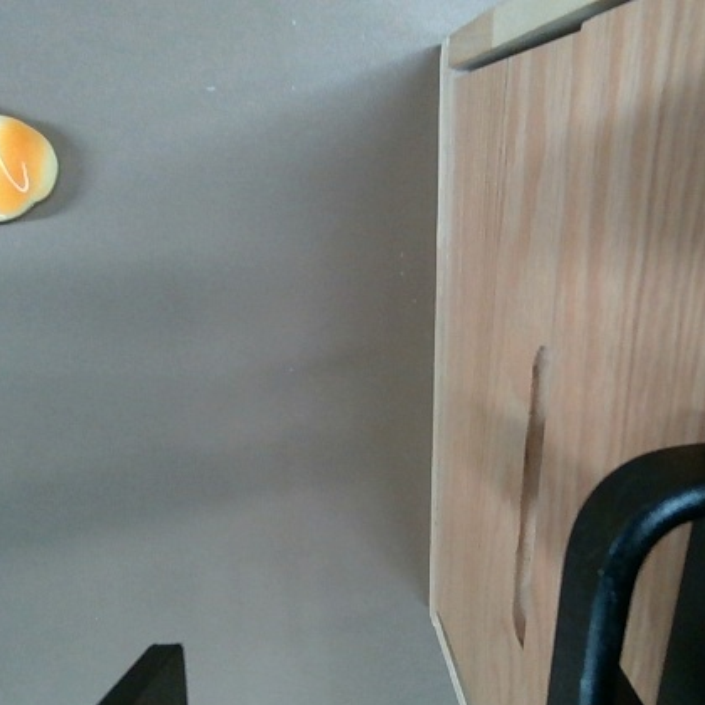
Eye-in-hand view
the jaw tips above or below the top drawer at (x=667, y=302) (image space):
below
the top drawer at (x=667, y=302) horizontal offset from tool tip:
6.8 cm right
